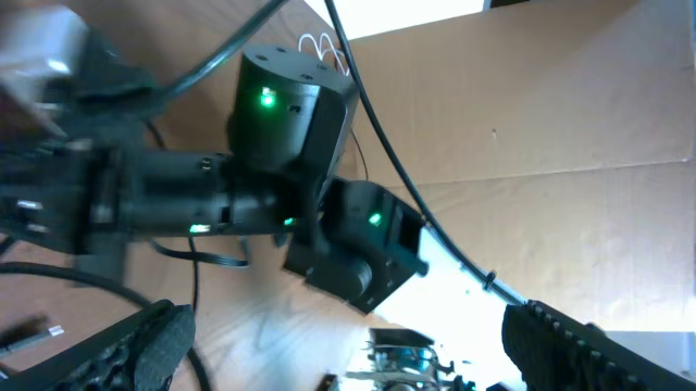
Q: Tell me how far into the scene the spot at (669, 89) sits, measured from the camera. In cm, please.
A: 76.3
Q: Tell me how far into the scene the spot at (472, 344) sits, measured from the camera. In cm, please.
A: 25.7
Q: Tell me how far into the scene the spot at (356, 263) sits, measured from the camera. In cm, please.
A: 21.9
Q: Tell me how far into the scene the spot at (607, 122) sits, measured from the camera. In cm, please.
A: 80.3
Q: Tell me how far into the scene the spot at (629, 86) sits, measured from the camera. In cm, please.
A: 78.1
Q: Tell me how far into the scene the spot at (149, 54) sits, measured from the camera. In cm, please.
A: 33.1
